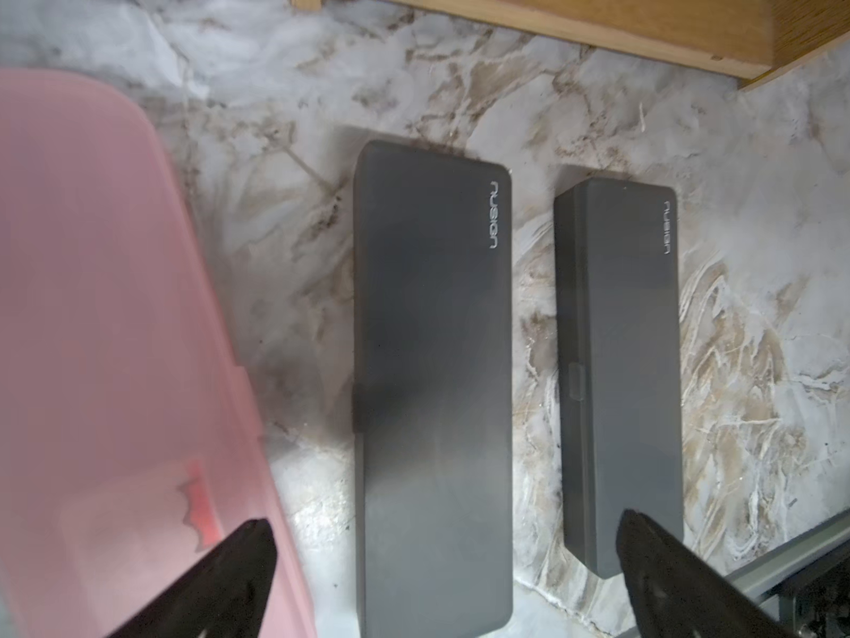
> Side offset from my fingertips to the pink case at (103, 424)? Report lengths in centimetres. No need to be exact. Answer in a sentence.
Measured sideways from the fingers, the position of the pink case at (103, 424) is 11 cm to the left.
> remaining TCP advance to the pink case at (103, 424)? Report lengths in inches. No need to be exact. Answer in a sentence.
Measured along the approach axis, the fingertips are short of the pink case at (103, 424) by 1 in.
